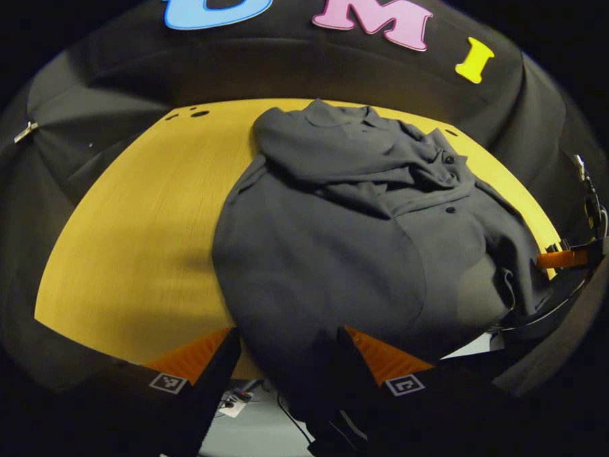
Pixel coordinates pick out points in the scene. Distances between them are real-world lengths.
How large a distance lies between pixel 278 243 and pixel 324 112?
0.439 m

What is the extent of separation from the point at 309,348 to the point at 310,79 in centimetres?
72.3

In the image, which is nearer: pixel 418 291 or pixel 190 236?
pixel 418 291

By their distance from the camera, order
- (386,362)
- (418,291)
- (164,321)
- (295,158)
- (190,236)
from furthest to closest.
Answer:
(295,158) → (190,236) → (418,291) → (164,321) → (386,362)

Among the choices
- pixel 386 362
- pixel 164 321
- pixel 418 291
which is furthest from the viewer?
pixel 418 291

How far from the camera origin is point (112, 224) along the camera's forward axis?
0.202 meters

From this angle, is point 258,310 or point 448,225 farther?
point 448,225

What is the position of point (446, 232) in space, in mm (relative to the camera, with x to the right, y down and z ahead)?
(172, 4, 221)

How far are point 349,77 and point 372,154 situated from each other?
1.657 ft

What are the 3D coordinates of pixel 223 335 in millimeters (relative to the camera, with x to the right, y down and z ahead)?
(-50, 77, 115)

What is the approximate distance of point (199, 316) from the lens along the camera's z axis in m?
0.150

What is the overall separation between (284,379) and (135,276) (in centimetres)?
17.5

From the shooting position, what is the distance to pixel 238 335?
4.98 inches

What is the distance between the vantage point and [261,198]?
9.61 inches

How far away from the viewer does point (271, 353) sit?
13.4cm

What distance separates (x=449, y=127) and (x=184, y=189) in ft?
3.046

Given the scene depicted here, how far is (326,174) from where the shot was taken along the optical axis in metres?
0.243

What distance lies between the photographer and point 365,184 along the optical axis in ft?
0.785

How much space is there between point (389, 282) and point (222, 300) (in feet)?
0.482

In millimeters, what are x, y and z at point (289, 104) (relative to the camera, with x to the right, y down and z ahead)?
(-37, -415, 544)

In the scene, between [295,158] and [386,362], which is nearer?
[386,362]

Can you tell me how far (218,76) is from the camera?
453mm

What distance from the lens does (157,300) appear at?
5.97 inches
